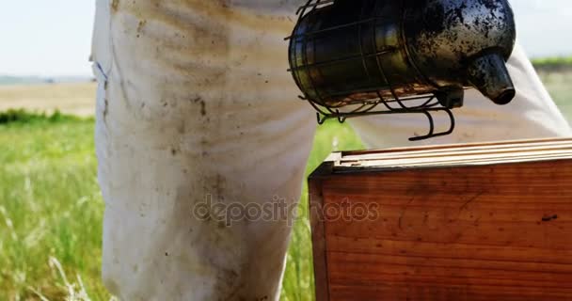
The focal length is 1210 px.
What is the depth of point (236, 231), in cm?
137.5
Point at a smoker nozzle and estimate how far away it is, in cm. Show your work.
Location: (492, 78)
Edge pixels: (477, 57), (509, 102)
Size in the image = √((509 − 477)² + (102 − 57)²) = 55 px
Real size ≈ 5.0 cm
Distance = focal length × real size / size in the image = 1210 × 5.0 / 55 = 110.0 cm
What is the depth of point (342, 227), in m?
1.191
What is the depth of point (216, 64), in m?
1.349
